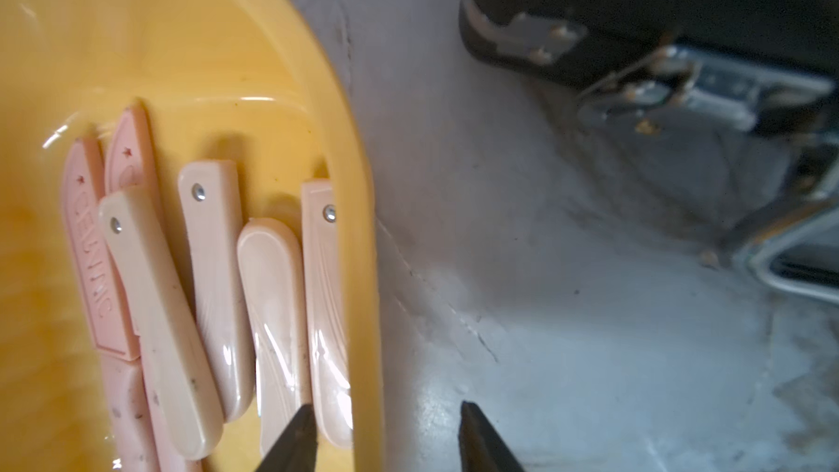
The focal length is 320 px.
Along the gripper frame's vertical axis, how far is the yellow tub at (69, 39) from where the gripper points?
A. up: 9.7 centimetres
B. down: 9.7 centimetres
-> A.
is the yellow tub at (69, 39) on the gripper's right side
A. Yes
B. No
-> B.
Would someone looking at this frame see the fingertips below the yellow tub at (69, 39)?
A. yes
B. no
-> A.
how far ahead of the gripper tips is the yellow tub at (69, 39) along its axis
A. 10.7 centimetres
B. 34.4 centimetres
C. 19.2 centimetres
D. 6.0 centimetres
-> D.
